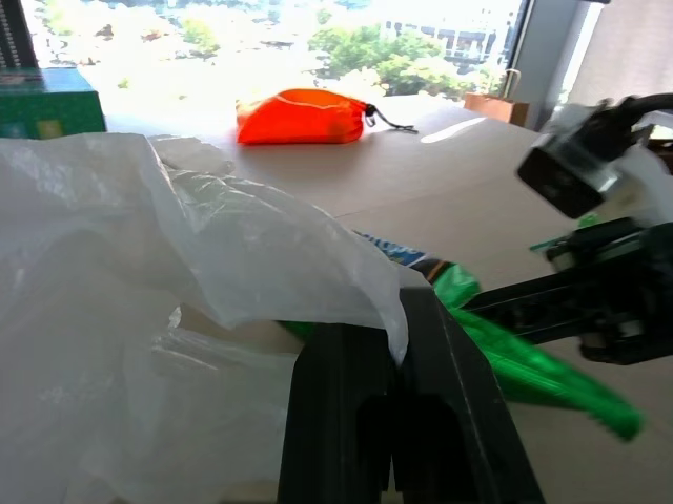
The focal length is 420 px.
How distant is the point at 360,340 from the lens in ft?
0.215

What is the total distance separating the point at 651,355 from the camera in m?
0.149

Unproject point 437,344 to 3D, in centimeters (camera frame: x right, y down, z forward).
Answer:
(1.6, 1.5, 6.6)

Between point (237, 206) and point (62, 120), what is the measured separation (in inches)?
13.97

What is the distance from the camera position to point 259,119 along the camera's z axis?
1.567 ft

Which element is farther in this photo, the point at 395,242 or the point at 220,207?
the point at 395,242

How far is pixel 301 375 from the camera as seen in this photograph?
64 mm

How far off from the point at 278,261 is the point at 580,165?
0.469 feet

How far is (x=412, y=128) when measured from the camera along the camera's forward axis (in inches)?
23.45

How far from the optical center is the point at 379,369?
6.2 centimetres

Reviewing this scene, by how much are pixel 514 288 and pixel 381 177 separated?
0.279 meters

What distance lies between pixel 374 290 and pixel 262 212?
2.9 centimetres

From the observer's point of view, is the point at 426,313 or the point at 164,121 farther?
the point at 164,121

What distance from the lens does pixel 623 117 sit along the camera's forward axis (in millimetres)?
157

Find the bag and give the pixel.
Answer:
[158, 263]

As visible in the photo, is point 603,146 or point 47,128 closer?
point 603,146

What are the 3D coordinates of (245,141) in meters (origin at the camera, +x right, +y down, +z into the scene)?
(-0.106, -0.130, 0.478)

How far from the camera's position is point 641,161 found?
160 millimetres
